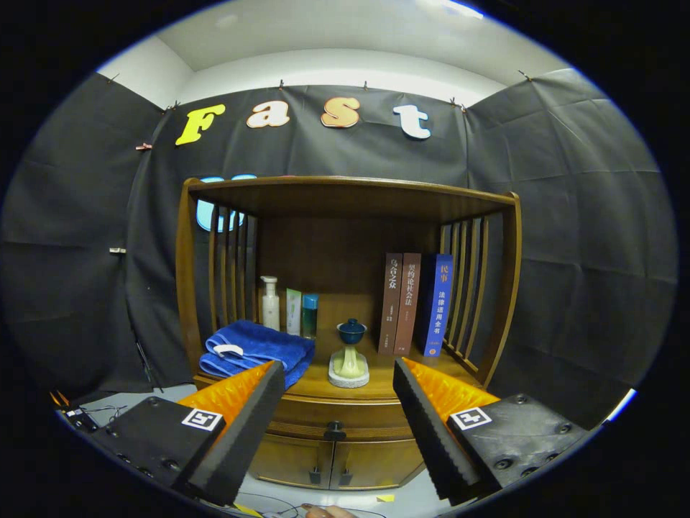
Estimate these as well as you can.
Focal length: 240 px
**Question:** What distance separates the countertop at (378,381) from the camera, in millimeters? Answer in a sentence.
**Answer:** In camera coordinates, the countertop at (378,381) has a depth of 380 millimeters.

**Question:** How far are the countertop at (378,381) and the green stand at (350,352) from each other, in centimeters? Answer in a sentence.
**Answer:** The real-world distance between the countertop at (378,381) and the green stand at (350,352) is approximately 8.5 centimeters.

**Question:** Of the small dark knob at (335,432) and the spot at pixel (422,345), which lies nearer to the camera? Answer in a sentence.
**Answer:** Of the small dark knob at (335,432) and the spot at pixel (422,345), the one in front from the camera's view is the small dark knob at (335,432).

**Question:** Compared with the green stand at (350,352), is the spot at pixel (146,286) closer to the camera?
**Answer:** no

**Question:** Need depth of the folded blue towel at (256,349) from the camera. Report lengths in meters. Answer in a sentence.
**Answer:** The folded blue towel at (256,349) is at a depth of 0.375 meters.

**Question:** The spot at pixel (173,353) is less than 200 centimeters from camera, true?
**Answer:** yes

